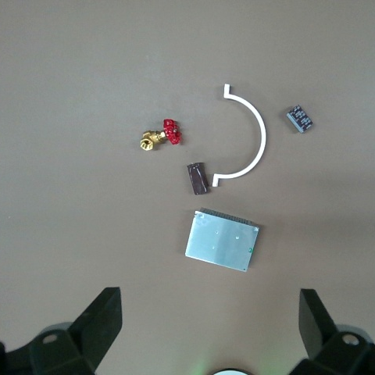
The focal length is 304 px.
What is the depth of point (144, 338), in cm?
69.6
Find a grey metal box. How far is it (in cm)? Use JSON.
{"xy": [222, 239], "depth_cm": 60.5}
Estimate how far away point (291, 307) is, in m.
0.663
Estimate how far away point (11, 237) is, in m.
0.671
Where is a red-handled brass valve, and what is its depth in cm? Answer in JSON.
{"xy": [162, 136], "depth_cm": 58.5}
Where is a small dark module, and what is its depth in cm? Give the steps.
Location: (300, 119)
Edges: (291, 109), (308, 129)
Apparent span = √((308 - 291)² + (129 - 109)²) = 26 px
Real span ≈ 4.9 cm
Depth = focal length × real span / apparent span = 304 × 4.9 / 26 = 57.3 cm
